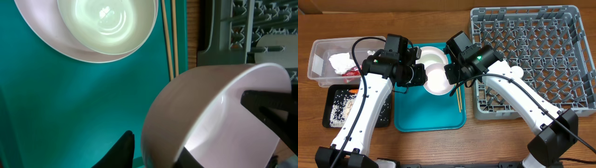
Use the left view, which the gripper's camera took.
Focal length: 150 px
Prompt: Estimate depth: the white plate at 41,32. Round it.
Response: The camera is 19 cm from the white plate at 41,32.

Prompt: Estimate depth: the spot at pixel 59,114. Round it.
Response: The camera is 23 cm from the spot at pixel 59,114.

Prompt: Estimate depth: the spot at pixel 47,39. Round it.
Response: The camera is 19 cm from the spot at pixel 47,39.

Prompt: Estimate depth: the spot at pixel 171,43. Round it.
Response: The camera is 28 cm from the spot at pixel 171,43.

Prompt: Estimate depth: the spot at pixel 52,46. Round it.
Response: The camera is 19 cm from the spot at pixel 52,46.

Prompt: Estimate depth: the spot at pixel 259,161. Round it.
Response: The camera is 14 cm from the spot at pixel 259,161.

